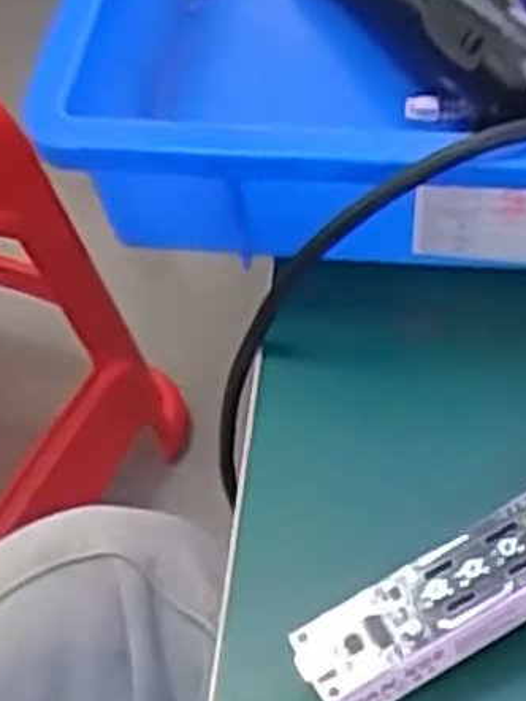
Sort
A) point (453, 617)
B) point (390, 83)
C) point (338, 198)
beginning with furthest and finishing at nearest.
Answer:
point (390, 83) → point (338, 198) → point (453, 617)

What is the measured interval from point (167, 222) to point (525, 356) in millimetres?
139

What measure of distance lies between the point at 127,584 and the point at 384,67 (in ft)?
0.811

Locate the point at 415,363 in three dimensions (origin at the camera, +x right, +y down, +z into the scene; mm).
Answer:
(56, 5, 421)

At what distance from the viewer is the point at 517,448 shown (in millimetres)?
413

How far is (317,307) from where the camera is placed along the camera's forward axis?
16.59 inches

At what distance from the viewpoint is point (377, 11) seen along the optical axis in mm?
516

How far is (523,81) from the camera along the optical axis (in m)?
0.419

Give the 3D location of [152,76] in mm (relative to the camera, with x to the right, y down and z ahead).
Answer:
(-48, -120, 522)

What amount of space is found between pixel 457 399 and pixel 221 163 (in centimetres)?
12.0

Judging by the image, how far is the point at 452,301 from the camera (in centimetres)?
42.3

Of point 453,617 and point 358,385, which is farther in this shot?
point 358,385

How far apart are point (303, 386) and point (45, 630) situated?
130 millimetres

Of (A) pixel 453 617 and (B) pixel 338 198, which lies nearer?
(A) pixel 453 617

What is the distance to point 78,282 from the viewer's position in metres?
1.160

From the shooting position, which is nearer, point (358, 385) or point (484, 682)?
point (484, 682)

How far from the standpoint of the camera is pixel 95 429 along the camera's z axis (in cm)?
117.4

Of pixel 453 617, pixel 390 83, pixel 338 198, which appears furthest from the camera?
pixel 390 83

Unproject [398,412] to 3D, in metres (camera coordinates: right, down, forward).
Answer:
(0.050, 0.023, 0.422)

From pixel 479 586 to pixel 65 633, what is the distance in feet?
0.581

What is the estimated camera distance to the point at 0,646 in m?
0.431

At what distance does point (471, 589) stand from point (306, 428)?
11.6 centimetres

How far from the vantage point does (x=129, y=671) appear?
0.427m
